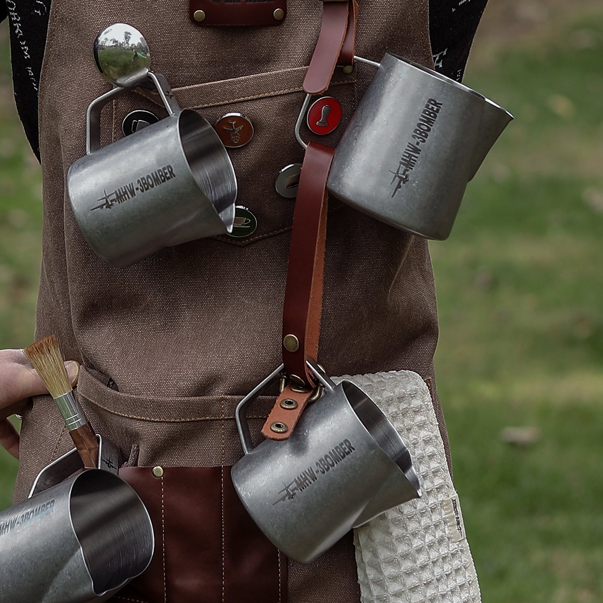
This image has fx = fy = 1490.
From this vantage point, how far off is the spot at pixel <359, 346>?

about 109.1cm

Give the depth of the dark brown leather strap @ <304, 289> relative to the camera.

about 101.0cm

How far into the scene is the coffee brush, counting from the camera?

about 107.0cm

Give the depth of the white waffle towel relative to the camera.

about 105.6cm

